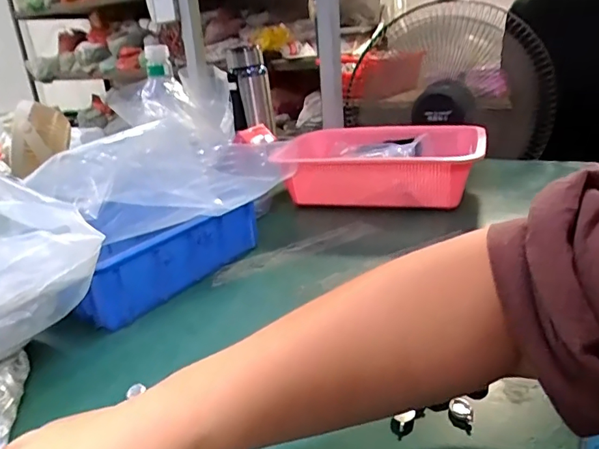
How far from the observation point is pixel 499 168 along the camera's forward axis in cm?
81.9

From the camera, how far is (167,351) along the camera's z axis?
16.03 inches

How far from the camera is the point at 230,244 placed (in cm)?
57.1

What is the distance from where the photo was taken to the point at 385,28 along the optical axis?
1.683m

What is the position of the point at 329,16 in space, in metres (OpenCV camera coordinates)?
(0.043, -0.302, 0.702)

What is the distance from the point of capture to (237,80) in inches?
31.20

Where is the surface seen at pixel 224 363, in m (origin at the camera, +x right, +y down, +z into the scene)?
(-0.037, 0.069, 0.242)

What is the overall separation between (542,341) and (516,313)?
0.019 m

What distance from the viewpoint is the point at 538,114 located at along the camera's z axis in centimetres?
97.8

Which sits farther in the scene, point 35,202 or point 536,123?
point 536,123

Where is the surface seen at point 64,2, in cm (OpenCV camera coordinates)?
(-113.9, -107.6, 235.0)

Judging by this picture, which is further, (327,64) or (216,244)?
(327,64)

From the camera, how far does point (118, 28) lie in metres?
2.348

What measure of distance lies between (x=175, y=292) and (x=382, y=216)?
305 mm

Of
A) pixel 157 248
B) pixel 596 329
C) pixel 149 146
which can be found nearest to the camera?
pixel 596 329

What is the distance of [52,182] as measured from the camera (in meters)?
0.650

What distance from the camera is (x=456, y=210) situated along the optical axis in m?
0.665

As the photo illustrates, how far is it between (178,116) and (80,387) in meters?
0.439

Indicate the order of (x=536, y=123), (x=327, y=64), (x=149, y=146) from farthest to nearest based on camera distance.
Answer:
(x=536, y=123)
(x=327, y=64)
(x=149, y=146)

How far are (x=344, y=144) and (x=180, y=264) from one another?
40.3 centimetres

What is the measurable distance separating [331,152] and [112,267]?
0.476 m

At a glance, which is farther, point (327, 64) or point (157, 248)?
point (327, 64)

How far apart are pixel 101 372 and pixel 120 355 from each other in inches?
0.90
